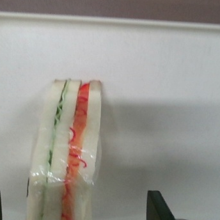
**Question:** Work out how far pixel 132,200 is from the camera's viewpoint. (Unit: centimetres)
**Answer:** 26.7 cm

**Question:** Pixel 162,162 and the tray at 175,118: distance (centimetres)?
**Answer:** 4.8 cm

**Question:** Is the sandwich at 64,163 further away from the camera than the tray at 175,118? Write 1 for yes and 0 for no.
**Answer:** 0

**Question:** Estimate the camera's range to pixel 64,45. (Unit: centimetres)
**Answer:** 23.5 cm

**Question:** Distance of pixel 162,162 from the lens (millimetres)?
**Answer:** 262 mm

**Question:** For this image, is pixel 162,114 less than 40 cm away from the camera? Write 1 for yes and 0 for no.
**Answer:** 1

